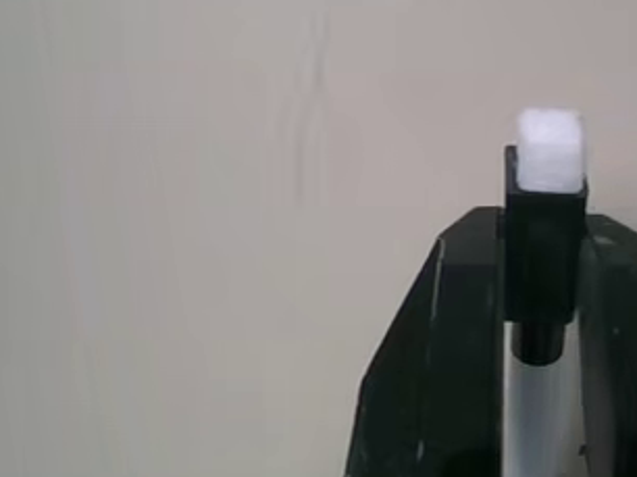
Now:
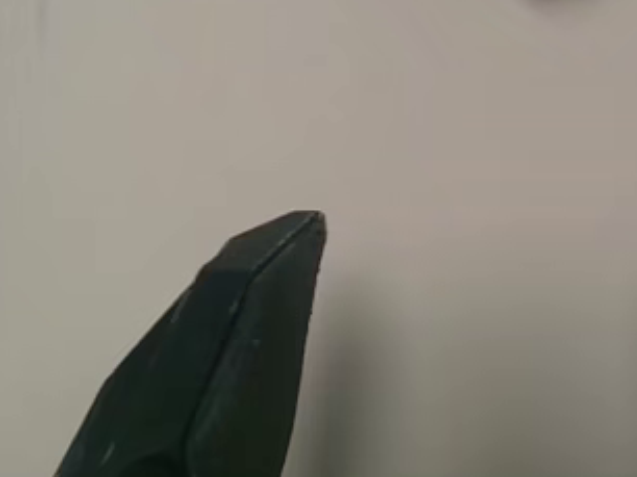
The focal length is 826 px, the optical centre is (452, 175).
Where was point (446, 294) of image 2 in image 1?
out of view
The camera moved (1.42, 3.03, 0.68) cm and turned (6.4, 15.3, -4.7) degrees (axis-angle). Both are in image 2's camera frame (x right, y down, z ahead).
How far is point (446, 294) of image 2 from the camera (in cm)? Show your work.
Match in image 1: out of view, so can't triangulate
Estimated depth ≈ 18.2 cm
